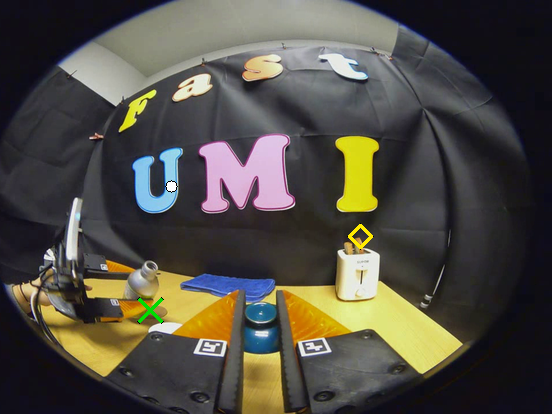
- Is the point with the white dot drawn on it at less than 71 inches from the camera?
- Yes
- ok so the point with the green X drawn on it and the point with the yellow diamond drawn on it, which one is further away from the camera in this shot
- The point with the yellow diamond drawn on it
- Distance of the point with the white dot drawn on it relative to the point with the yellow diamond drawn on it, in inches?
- 33.5 inches
